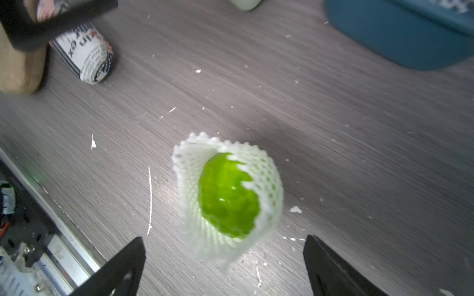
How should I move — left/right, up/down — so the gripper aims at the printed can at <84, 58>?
7.1 inches left, then 3.5 inches up
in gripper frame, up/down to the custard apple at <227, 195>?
0.4 inches up
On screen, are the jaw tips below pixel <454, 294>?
no
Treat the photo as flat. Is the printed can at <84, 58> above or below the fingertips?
above
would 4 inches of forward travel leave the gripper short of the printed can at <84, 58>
yes
